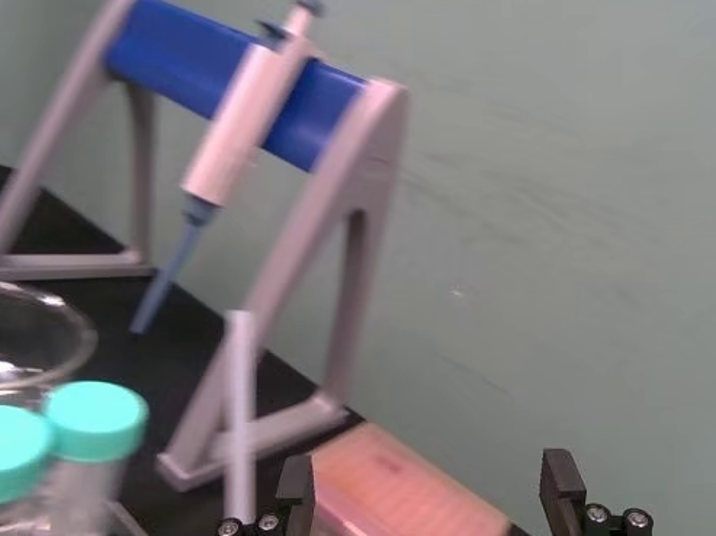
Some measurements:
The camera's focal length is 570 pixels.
sensor-to-surface at (497, 291) distance	70.9 cm
the surface at (343, 405) camera depth	47.7 cm
depth at the surface at (286, 384)	51.2 cm
